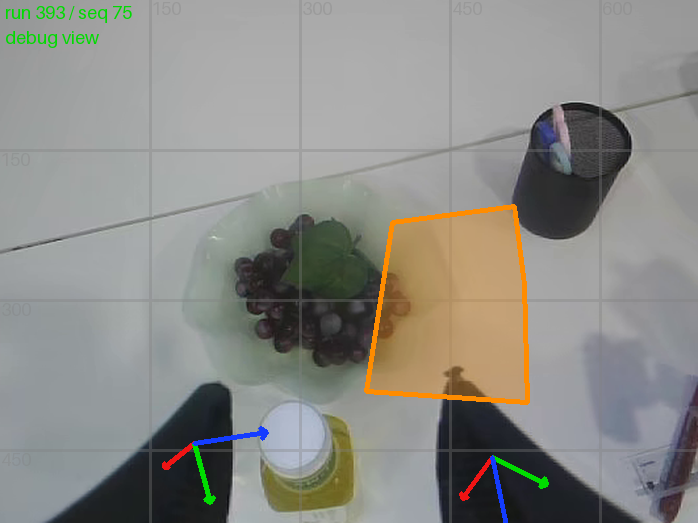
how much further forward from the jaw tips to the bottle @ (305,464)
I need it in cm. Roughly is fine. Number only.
19
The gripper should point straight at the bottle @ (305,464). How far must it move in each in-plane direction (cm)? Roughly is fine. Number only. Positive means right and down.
-1, +16
